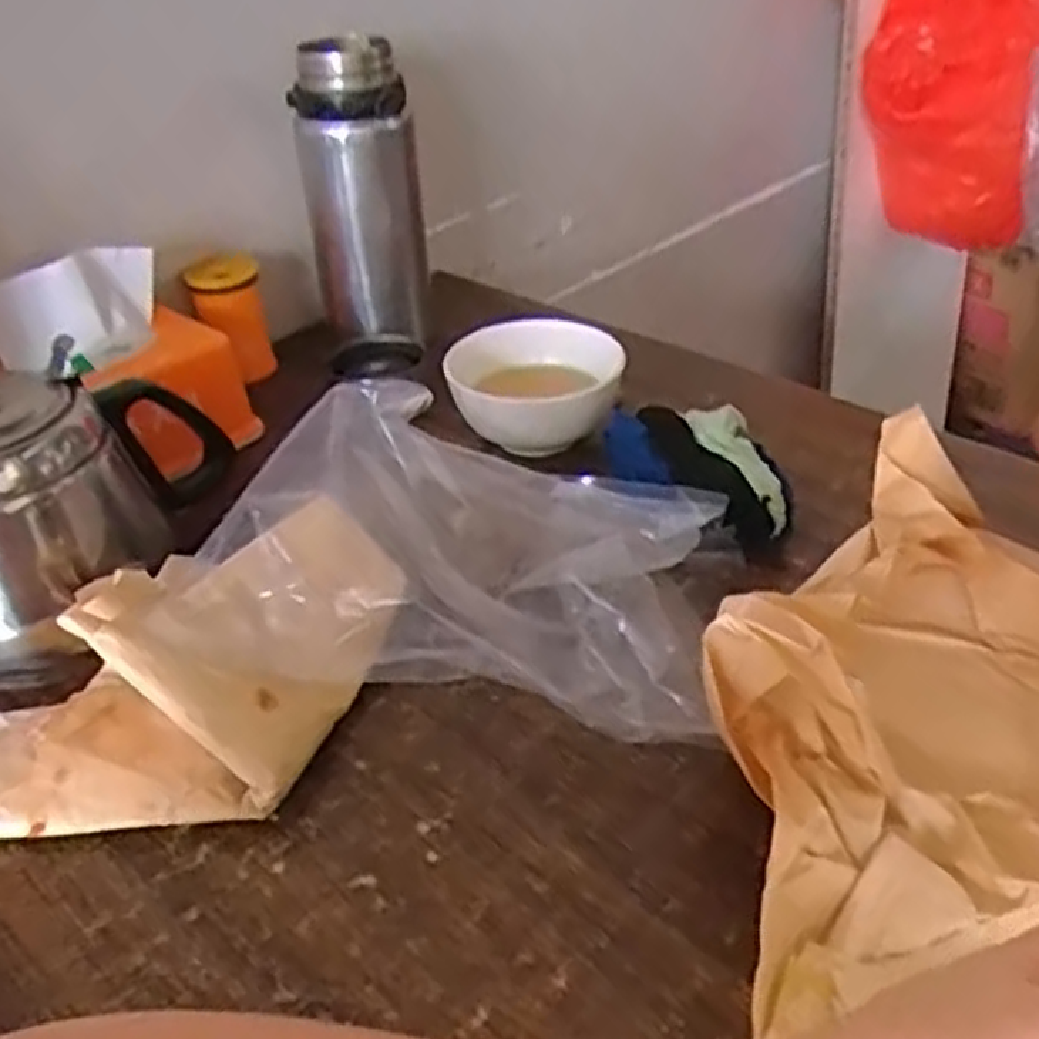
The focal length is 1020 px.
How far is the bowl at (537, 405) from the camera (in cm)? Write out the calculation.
Edges: (442, 368), (625, 368)
Real span ≈ 11.6 cm
Apparent span = 625 - 442 = 183 px
Distance = focal length · real span / apparent span = 1020 · 11.6 / 183 = 64.7 cm
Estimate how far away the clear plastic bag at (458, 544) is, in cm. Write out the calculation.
Edges: (203, 544), (715, 734)
Real span ≈ 25.2 cm
Apparent span = √((715 - 203)² + (734 - 544)²) = 546 px
Distance = focal length · real span / apparent span = 1020 · 25.2 / 546 = 47.1 cm
